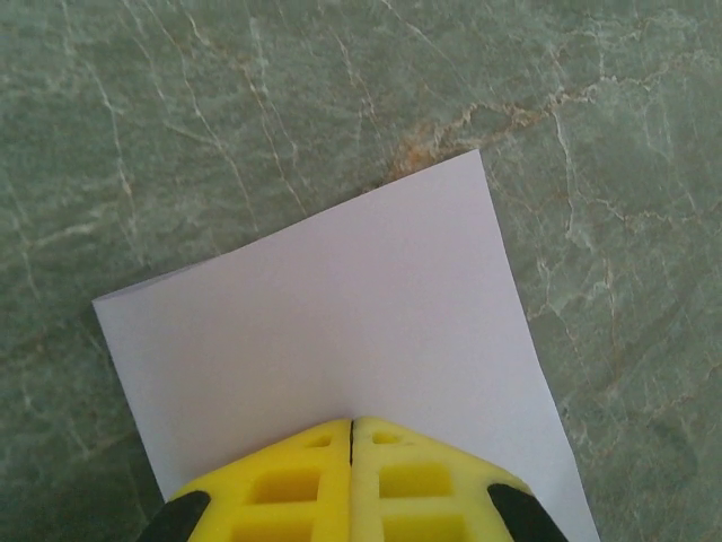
Q: Is pixel column 51, row 129 out past 10 centimeters from the camera? Write 1 for yes and 0 for no.
A: 0
Q: How much distance separates the camera from pixel column 342, row 248? Roughly is fine.
A: The camera is 10 centimeters from pixel column 342, row 248.
Q: Estimate depth: pixel column 61, row 271. Roughly is fine.
A: Maybe 7 centimeters.
Q: Which of these two is further from the camera: pixel column 264, row 466, pixel column 517, row 167?
A: That's pixel column 517, row 167.
Q: Say the depth of pixel column 227, row 84. Roughly is fine.
A: I'd say 9 centimeters.
